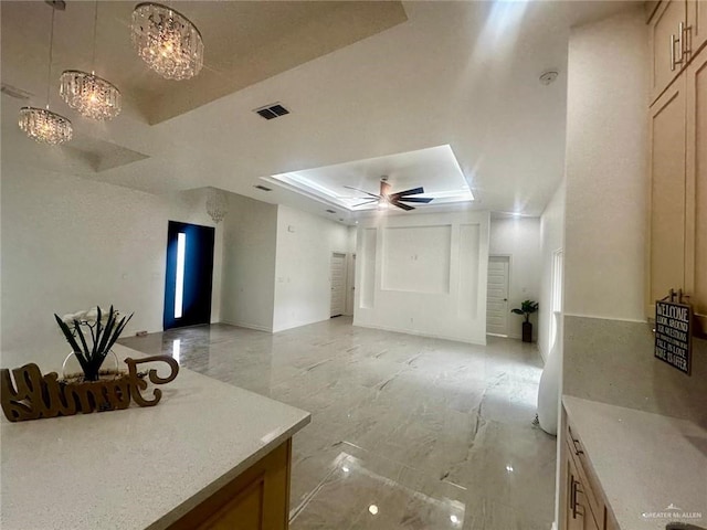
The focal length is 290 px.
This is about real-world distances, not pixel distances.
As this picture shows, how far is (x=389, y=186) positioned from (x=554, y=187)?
93.5 inches

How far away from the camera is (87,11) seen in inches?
71.9

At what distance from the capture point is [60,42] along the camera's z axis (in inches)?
80.0

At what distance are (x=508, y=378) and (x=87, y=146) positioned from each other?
22.7 ft

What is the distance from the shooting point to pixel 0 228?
4035 millimetres

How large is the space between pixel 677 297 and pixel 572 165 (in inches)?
29.2

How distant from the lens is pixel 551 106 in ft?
7.13

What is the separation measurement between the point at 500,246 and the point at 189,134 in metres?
6.41

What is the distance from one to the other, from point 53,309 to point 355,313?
558cm

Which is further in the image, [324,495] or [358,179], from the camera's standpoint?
[358,179]

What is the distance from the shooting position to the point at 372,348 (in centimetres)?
532

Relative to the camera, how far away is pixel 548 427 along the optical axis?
2605mm

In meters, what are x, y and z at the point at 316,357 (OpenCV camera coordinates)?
(-0.61, 1.51, 4.70)

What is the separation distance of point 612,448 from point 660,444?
0.20 m

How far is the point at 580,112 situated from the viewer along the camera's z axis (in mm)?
1462

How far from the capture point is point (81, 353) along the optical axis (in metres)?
1.10

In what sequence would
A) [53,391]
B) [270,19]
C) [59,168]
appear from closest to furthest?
[53,391], [270,19], [59,168]

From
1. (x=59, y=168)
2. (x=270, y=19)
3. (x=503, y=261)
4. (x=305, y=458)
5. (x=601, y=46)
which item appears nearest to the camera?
(x=601, y=46)

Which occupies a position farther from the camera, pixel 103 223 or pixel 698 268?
pixel 103 223

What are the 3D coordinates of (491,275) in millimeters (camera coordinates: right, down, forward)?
(3256, 248, 6793)

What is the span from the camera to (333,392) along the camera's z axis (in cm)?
338

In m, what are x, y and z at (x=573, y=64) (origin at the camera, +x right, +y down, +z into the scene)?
(1.15, -1.04, 1.49)

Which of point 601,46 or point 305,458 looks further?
point 305,458
